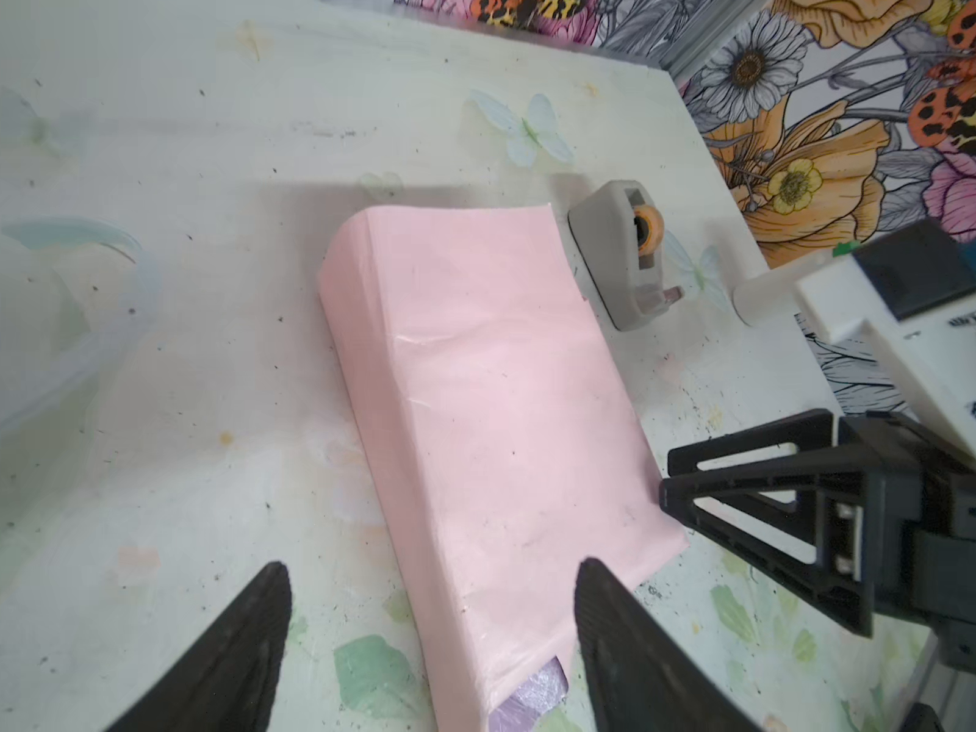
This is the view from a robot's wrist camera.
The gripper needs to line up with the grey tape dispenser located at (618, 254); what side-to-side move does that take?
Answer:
right: 162 millimetres
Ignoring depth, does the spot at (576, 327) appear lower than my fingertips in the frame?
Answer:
no
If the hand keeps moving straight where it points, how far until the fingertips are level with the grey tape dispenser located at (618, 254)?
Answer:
288 millimetres
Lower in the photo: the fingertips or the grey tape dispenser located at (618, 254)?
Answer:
the fingertips
